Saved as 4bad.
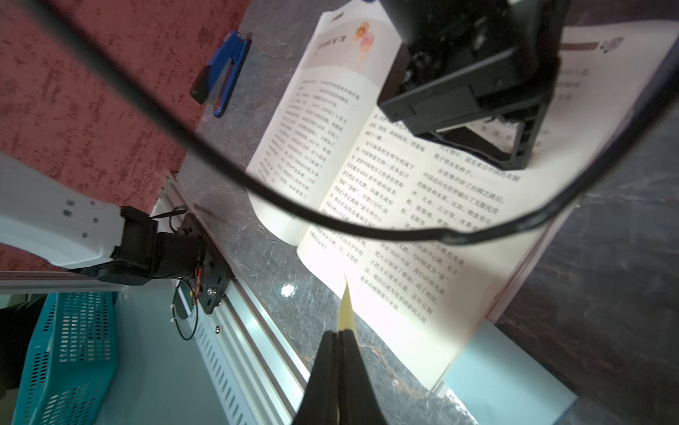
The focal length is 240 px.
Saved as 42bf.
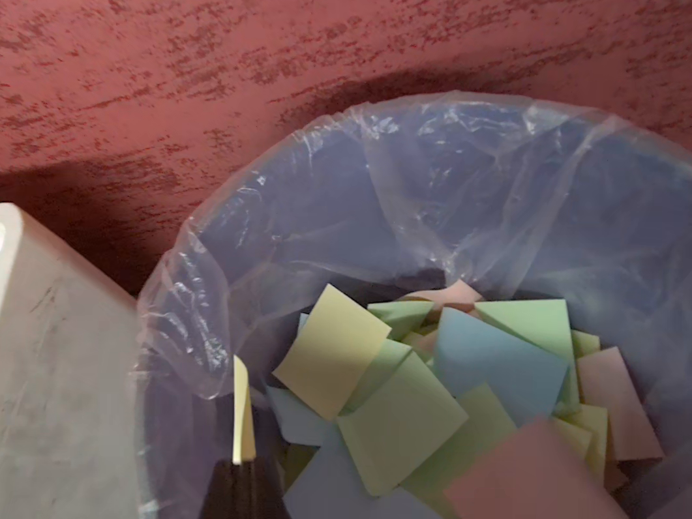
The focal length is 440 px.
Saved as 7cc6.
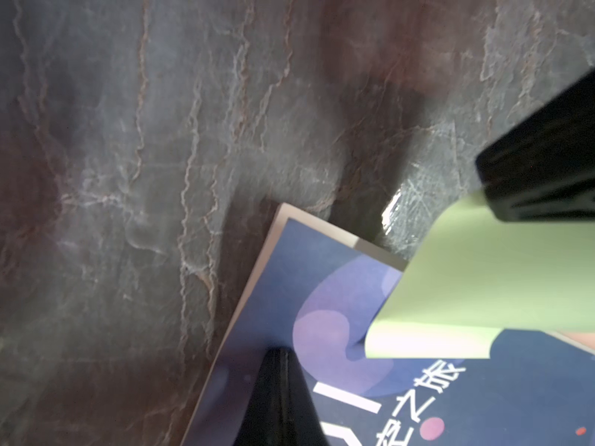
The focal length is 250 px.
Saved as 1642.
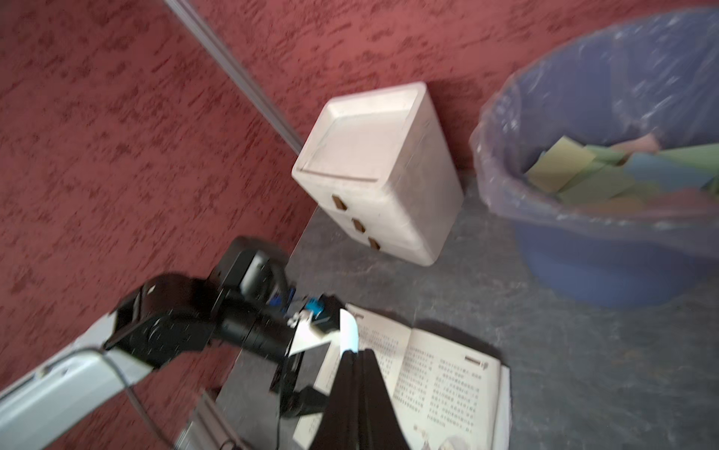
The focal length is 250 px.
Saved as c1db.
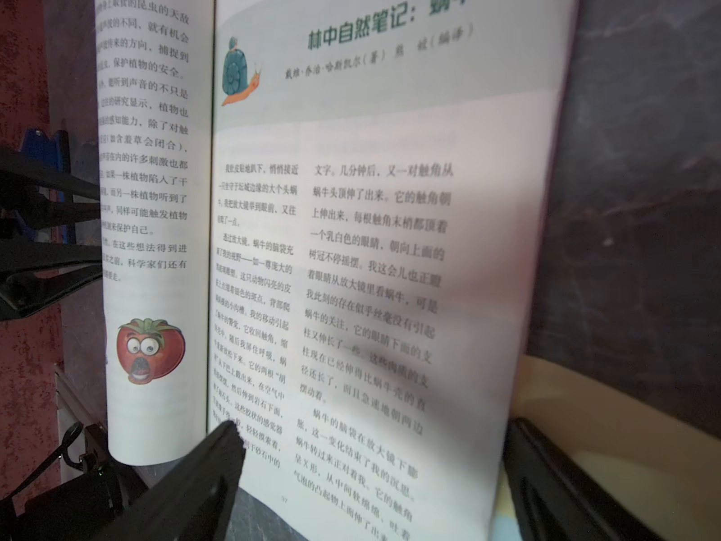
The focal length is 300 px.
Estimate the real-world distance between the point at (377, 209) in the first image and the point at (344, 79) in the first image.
14.0 centimeters

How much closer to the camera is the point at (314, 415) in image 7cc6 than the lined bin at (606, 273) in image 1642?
20.3 centimeters

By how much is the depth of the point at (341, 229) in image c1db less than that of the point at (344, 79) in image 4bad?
13.9 centimeters

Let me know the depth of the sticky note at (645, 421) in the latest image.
7.6 centimeters

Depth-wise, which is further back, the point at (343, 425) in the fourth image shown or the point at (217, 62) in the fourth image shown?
the point at (217, 62) in the fourth image shown

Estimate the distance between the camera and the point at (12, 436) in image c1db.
49.5 centimeters

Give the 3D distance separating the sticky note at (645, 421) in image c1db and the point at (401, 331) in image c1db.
6.9 centimeters

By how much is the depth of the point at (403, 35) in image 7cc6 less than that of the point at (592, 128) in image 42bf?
11.3 centimeters

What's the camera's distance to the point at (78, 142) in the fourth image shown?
50.8 centimeters

